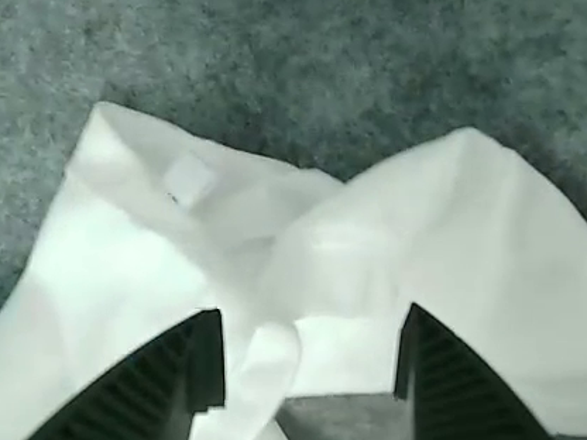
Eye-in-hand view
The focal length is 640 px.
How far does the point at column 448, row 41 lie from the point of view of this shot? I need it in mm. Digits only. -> 188
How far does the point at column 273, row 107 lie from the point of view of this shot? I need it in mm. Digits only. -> 193
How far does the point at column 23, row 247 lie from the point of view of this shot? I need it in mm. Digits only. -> 203
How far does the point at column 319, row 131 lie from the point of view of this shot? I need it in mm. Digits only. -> 194
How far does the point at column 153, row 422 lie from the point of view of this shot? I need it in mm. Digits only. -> 98
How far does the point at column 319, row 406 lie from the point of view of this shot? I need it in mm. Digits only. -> 216
